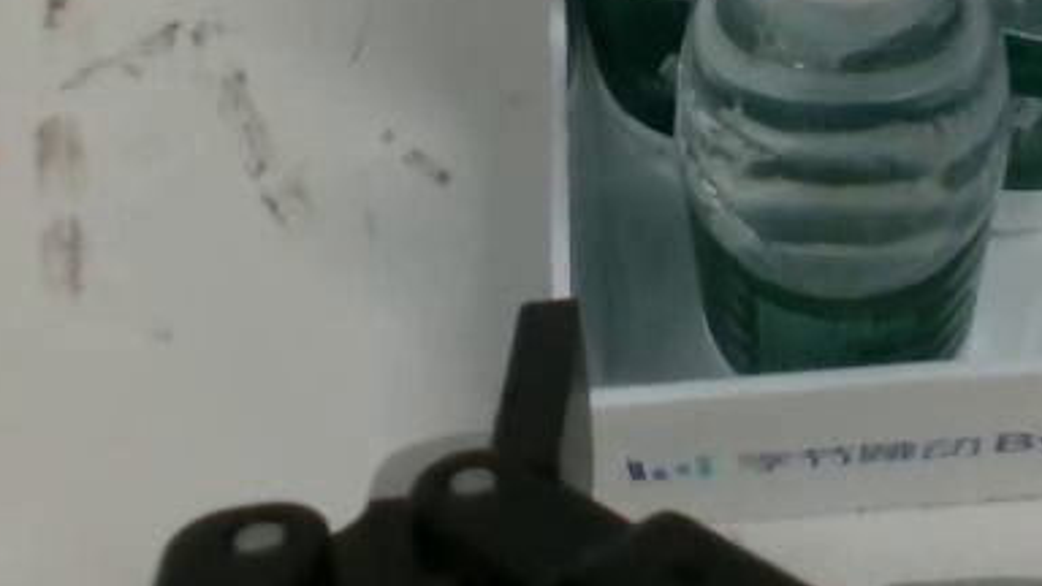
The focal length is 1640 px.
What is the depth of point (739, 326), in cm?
32.7
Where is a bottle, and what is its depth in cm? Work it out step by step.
Location: (845, 52)
Edge pixels: (682, 69), (1002, 69)
Size in the image = 1002 - 682 = 320 px
Physical size: about 5.2 cm
Depth = focal length * physical size / size in the image = 1640 * 5.2 / 320 = 26.6 cm
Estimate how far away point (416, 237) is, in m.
0.42
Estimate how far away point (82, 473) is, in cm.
39.3
